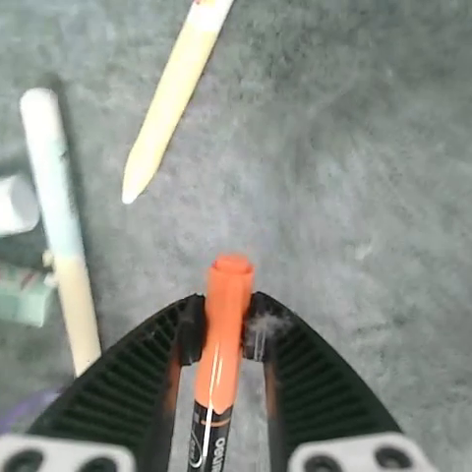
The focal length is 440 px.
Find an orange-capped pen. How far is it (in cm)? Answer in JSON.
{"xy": [230, 282], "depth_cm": 12.0}
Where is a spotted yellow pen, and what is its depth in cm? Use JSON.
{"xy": [195, 41], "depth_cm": 14.7}
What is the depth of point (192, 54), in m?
0.15
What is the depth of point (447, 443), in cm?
23.6
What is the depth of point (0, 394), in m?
0.22
